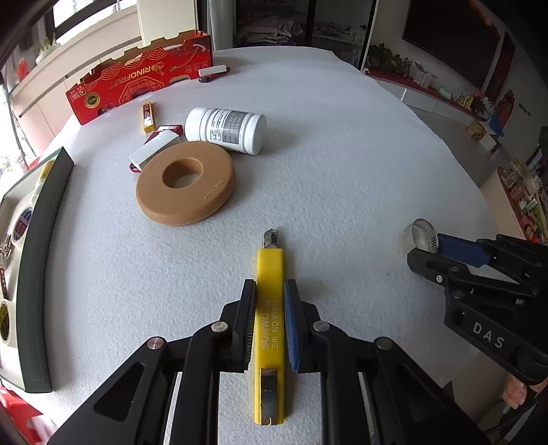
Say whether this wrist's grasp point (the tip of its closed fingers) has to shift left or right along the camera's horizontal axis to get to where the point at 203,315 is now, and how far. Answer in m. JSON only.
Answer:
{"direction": "left", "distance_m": 0.040}

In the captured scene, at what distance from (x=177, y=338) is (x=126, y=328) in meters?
0.040

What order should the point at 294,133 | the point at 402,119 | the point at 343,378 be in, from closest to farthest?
the point at 343,378, the point at 294,133, the point at 402,119

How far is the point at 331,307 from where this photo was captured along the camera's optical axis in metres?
0.123

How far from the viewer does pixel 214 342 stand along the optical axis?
0.225 feet

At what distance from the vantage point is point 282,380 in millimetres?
96

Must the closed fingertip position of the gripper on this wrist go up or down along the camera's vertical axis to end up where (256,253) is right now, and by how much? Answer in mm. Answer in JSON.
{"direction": "up", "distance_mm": 22}

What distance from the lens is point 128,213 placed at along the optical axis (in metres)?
0.152

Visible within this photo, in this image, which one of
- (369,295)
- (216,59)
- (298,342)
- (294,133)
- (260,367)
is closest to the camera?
(298,342)

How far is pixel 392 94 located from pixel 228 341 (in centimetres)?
50.3

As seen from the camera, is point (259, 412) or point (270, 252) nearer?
point (259, 412)

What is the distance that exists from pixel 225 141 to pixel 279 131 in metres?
0.071

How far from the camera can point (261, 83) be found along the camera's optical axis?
27.9cm

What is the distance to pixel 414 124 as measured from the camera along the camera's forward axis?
25.7 cm

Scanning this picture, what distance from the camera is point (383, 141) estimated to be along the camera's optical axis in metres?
0.215

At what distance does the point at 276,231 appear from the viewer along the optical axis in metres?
0.145

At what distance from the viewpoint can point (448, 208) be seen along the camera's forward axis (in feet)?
0.561

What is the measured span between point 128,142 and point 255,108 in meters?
0.166

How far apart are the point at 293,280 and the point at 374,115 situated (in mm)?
281

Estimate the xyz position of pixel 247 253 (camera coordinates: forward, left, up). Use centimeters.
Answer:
(14.0, 1.4, -1.3)

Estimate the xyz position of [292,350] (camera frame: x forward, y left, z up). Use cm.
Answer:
(7.2, -0.9, -4.5)

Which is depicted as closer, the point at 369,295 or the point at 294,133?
the point at 369,295

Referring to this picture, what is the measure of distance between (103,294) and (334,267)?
17.2 cm

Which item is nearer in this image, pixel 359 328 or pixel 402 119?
pixel 359 328

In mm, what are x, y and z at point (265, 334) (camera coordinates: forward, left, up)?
(108, 2, -56)

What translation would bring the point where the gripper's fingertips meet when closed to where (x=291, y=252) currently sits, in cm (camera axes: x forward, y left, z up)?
(1.0, -1.6, 2.2)

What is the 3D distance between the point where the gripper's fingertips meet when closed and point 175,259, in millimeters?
66
